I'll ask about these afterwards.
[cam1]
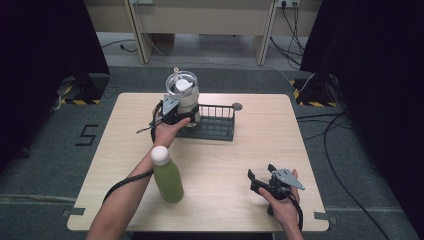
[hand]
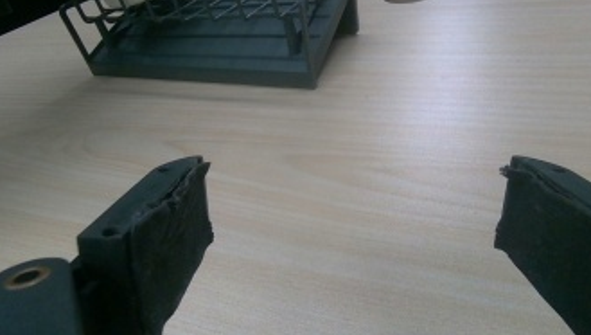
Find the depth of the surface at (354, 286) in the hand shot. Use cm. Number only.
14.6
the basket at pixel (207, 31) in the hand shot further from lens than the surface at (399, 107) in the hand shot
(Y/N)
Y
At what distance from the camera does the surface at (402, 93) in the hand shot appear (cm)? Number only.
24.2
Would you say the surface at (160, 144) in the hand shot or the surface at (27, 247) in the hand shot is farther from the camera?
surface at (160, 144) in the hand shot
